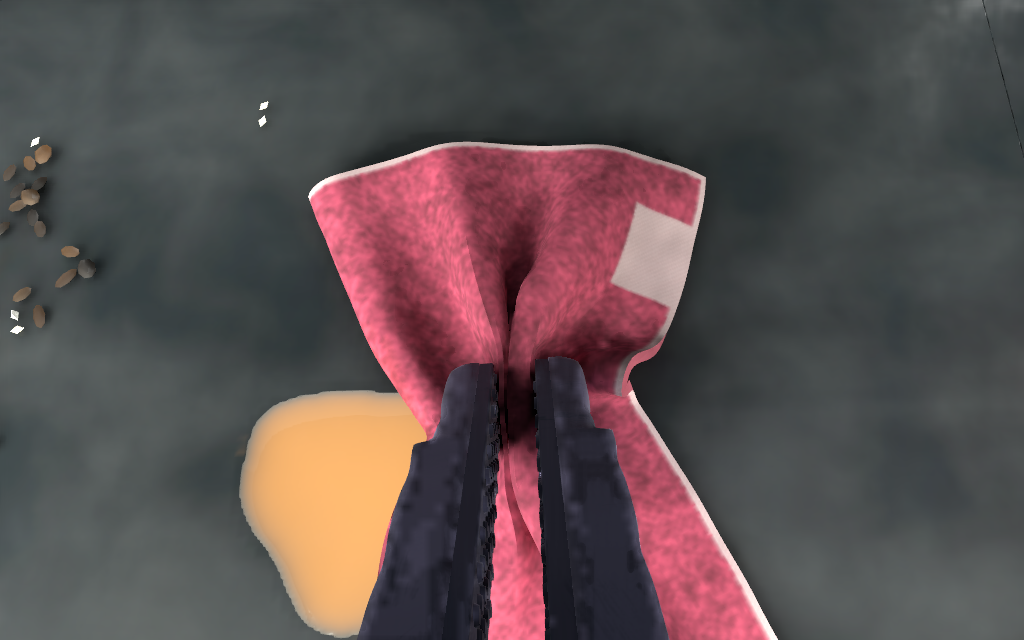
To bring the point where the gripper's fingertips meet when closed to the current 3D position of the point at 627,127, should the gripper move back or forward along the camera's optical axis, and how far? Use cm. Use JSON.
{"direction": "forward", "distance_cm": 2.9}

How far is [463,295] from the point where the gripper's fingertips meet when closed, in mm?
28

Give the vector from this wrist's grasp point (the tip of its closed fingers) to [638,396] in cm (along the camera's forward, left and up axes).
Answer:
(0.6, -3.1, -0.2)

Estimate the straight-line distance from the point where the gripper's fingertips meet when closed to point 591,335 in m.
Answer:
0.024

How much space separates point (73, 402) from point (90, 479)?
0.022 meters

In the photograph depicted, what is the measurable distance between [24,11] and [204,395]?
5.88 inches

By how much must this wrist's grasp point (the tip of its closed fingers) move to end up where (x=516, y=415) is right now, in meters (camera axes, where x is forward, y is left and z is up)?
(-0.012, 0.000, -0.004)

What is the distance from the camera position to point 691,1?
0.207 meters

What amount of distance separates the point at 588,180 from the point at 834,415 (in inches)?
3.39

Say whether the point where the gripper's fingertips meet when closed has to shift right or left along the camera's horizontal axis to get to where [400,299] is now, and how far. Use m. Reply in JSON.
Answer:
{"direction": "left", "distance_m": 0.030}

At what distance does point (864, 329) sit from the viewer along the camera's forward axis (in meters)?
0.175

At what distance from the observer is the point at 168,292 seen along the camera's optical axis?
189 mm

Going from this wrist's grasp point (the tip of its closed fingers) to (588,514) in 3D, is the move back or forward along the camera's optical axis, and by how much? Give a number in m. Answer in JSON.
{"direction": "back", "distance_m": 0.065}

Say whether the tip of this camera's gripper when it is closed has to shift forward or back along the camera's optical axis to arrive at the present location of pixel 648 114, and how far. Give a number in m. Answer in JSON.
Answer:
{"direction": "forward", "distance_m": 0.029}

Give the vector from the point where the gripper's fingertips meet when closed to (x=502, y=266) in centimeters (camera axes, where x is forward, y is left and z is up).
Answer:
(1.1, 0.4, 3.2)

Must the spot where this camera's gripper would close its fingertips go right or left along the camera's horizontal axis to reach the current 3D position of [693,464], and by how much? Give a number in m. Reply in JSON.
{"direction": "right", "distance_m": 0.044}

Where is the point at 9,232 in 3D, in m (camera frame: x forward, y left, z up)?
(0.197, 0.146, 0.025)

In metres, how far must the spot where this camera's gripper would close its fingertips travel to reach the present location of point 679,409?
0.042

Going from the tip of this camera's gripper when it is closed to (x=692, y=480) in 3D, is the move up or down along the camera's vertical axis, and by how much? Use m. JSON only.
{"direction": "down", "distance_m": 0.022}

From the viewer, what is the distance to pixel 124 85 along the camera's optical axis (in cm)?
21.0
